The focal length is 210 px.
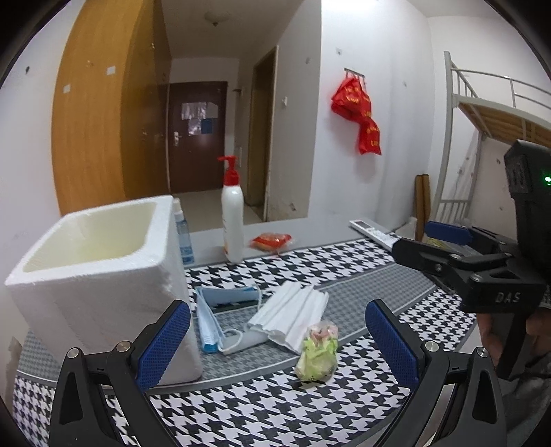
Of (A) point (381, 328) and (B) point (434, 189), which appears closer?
(A) point (381, 328)

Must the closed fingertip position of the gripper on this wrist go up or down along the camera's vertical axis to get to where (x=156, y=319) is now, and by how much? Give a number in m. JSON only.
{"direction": "down", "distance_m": 0.025}

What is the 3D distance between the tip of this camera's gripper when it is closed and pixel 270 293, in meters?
0.213

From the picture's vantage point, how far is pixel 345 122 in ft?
4.306

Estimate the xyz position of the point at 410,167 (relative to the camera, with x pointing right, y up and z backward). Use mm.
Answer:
(1376, 738, -1785)

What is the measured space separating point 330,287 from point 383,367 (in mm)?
172

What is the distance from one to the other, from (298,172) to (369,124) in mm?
680

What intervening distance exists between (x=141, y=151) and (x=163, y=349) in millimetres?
1977

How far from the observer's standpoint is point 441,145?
166.3 centimetres

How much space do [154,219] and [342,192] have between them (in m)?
1.569

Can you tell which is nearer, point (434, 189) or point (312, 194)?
point (312, 194)

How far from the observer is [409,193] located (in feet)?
6.366

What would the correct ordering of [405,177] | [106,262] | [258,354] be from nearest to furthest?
[106,262]
[258,354]
[405,177]

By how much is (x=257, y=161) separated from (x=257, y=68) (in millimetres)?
1311

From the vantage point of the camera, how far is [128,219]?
0.228 m

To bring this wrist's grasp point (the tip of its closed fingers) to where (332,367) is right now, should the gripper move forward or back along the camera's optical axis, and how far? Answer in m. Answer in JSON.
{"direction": "forward", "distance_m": 0.059}

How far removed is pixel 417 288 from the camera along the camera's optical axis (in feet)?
1.145

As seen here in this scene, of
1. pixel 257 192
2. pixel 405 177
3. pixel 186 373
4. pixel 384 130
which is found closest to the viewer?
pixel 186 373

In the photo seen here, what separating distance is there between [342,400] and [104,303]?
9.59 inches

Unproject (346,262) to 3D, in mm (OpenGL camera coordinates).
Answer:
(146, -49, -427)

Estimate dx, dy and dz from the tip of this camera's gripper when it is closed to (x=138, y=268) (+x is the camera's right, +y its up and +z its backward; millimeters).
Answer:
(-87, 16, 19)

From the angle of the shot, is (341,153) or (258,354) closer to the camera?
(258,354)

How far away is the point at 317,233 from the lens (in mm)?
548

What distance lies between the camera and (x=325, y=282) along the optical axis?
36.7cm

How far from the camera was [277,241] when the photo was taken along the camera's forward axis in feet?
1.471

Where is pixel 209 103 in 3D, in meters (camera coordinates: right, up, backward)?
(-1.168, 2.348, -2.983)

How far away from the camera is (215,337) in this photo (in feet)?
0.733
